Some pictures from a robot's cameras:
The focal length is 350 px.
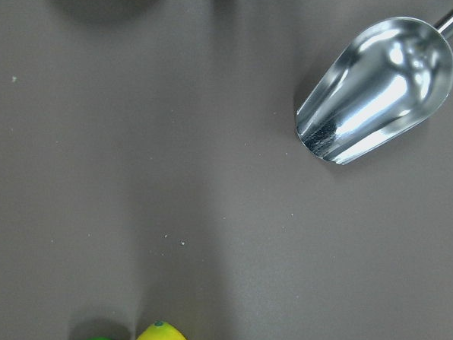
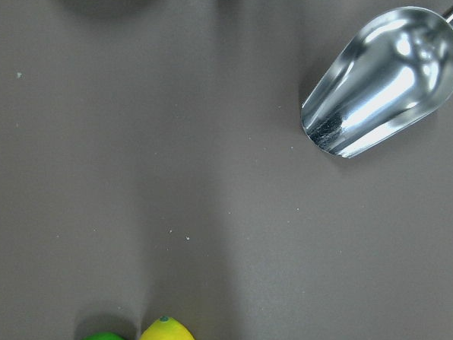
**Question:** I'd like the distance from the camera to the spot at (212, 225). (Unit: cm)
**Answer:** ~36.5 centimeters

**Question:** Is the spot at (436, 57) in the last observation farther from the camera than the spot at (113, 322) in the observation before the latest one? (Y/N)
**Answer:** N

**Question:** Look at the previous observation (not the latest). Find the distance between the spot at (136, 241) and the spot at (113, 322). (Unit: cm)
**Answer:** ~9.2 centimeters

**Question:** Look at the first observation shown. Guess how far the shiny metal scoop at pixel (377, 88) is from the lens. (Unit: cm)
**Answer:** ~32.1 centimeters

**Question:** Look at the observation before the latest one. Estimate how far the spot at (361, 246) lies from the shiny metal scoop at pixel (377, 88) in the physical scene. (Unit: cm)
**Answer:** ~15.8 centimeters

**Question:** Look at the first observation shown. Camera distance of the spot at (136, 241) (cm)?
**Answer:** ~37.4 centimeters

